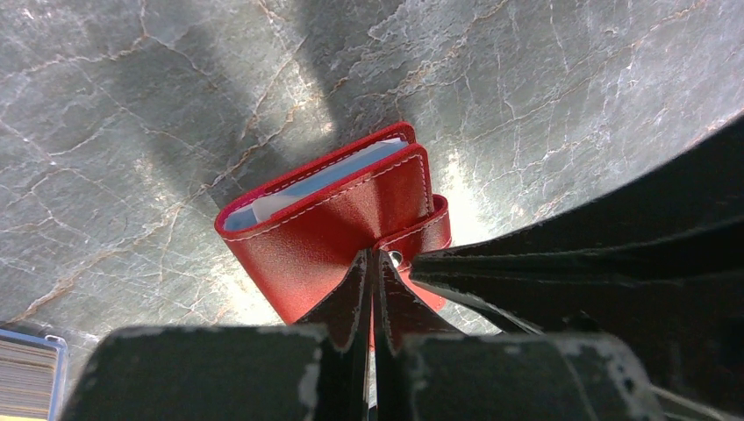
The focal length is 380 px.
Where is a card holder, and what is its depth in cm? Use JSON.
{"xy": [378, 210], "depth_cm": 14.0}
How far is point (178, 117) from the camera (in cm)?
10.7
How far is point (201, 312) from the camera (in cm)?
15.2
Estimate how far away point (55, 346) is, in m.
0.126
